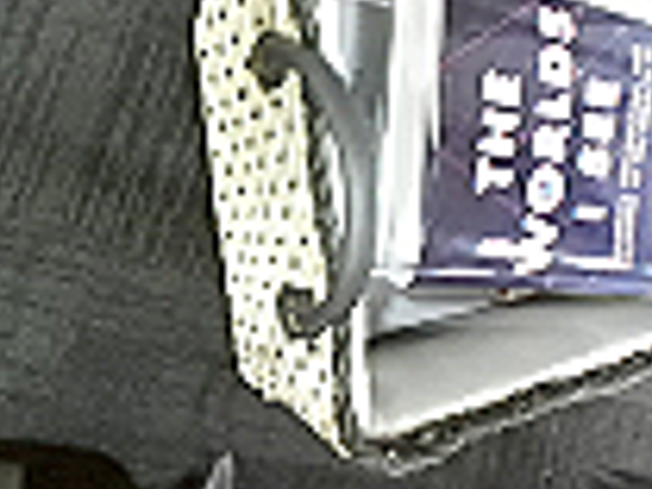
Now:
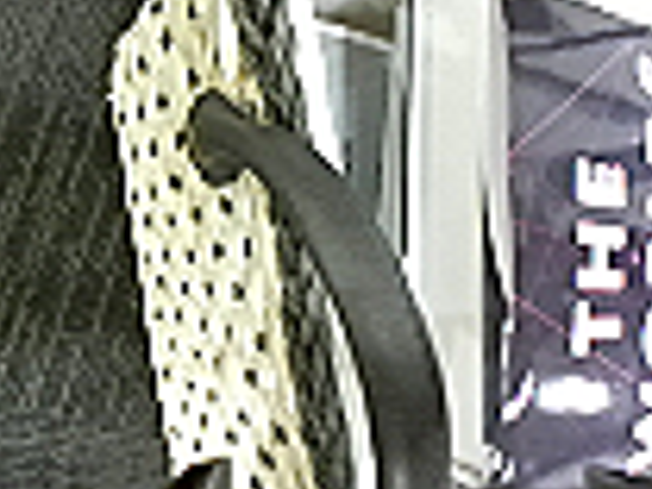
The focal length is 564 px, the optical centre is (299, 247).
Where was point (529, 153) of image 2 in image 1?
[457, 68]
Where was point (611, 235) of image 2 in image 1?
[507, 120]
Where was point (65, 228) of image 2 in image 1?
[163, 131]
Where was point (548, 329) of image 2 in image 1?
[459, 171]
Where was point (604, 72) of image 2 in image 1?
[518, 19]
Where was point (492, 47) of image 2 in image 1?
[435, 2]
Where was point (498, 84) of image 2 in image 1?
[438, 25]
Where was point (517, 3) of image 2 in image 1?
out of view
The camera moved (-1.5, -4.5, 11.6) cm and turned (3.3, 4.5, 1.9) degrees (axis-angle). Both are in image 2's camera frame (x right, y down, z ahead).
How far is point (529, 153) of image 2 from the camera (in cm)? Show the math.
Same point in image 1: (457, 68)
Lens distortion: small
Without the rotation = (457, 68) rotated by (-3.3, -4.5, -1.9) degrees = (403, 102)
Shift in x = 403 - 529 = -126 px
Pixels from centre = 403 - 299 = 104 px
Depth = (focal length · move right - pixels from centre · move ahead) / shift = (564 · (-1.5) - 104 · 11.6) / (-126) = (-846 - 1206.4) / (-126) = -2052.4 / (-126) = 16.3 cm
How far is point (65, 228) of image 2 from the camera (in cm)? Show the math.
Same point in image 1: (163, 131)
Lens distortion: small
Without the rotation = (163, 131) rotated by (-3.3, -4.5, -1.9) degrees = (113, 168)
Shift in y = 168 - 228 = -60 px
Pixels from centre = 168 - 247 = -79 px
Depth = (focal length · move down - pixels from centre · move ahead) / shift = (564 · (-4.5) - (-79) · 11.6) / (-60) = (-2538 - (-916.4)) / (-60) = -1621.6 / (-60) = 27.0 cm
